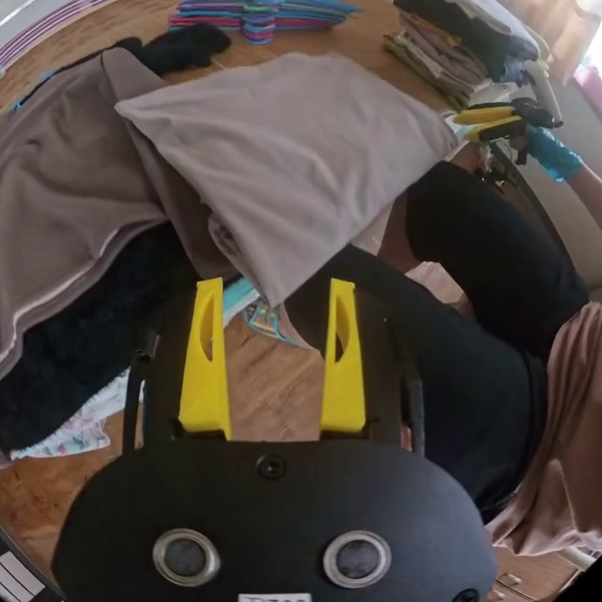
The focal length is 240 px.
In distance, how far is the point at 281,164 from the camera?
287mm

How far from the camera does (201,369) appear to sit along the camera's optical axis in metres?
0.074

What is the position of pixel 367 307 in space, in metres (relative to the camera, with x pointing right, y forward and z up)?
(0.028, 0.099, -0.003)

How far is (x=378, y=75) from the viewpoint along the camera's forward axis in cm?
41.9

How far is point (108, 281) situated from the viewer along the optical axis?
0.223m

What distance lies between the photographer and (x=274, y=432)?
33.81 inches

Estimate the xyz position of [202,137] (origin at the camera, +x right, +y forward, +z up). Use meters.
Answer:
(-0.122, 0.239, 0.203)

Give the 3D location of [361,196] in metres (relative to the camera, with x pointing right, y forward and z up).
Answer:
(0.084, 0.300, 0.140)

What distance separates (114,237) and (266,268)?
18.2 centimetres

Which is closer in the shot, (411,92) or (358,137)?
(358,137)

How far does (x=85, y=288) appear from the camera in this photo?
21.4cm

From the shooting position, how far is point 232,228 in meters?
0.235

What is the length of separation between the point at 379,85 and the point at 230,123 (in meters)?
0.359

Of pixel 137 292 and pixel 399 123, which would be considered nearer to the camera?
pixel 137 292

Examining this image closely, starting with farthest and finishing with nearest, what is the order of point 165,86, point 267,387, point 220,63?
point 267,387, point 220,63, point 165,86

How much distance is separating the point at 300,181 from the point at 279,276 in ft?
0.443

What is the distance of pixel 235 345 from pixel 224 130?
2.437 feet

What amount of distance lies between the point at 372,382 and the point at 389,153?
15.39 inches

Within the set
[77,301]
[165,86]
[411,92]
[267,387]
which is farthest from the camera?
[267,387]

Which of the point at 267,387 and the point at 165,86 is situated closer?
the point at 165,86

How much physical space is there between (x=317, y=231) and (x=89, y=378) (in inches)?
13.64

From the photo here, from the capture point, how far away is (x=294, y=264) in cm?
26.5

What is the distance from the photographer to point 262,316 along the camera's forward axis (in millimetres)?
858
